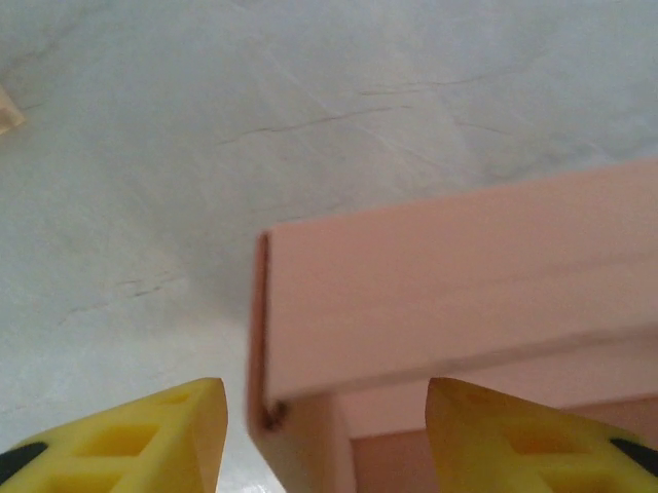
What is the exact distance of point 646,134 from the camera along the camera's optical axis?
0.590 ft

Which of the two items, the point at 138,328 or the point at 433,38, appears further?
the point at 433,38

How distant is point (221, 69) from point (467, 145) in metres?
0.096

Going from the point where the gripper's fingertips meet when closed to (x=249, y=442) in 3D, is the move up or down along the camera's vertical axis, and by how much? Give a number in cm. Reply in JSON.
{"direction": "down", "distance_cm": 3.2}

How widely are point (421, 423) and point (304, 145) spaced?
0.356ft

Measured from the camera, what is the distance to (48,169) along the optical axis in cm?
12.4

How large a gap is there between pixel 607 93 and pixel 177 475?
0.211 metres

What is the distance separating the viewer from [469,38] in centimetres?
15.8

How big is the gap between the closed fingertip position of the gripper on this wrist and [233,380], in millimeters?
55

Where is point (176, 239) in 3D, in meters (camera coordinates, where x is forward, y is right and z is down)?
(0.133, -0.048, -0.003)

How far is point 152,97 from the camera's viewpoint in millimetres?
131

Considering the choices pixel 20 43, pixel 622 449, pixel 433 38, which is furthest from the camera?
pixel 433 38

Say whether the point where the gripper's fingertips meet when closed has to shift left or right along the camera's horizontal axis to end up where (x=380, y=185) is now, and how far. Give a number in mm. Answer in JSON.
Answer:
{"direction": "right", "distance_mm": 21}

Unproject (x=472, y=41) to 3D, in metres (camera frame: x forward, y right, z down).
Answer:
(0.158, 0.059, -0.082)

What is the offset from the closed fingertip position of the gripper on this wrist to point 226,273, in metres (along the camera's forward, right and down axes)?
(0.044, -0.033, -0.026)

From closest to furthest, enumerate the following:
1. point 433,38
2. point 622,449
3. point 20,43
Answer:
point 622,449 < point 20,43 < point 433,38

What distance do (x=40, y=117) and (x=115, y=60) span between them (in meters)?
0.029

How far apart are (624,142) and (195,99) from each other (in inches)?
7.14

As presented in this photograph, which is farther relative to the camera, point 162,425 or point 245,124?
point 245,124

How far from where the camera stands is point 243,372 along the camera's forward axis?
138 mm

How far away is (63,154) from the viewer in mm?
125

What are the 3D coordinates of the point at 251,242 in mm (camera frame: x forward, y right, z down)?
(138, -25, -2)

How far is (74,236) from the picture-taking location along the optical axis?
0.412ft

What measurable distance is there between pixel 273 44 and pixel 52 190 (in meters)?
0.087

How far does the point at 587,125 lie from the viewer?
0.172 metres

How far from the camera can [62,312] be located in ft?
0.409

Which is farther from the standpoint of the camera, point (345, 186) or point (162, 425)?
point (345, 186)
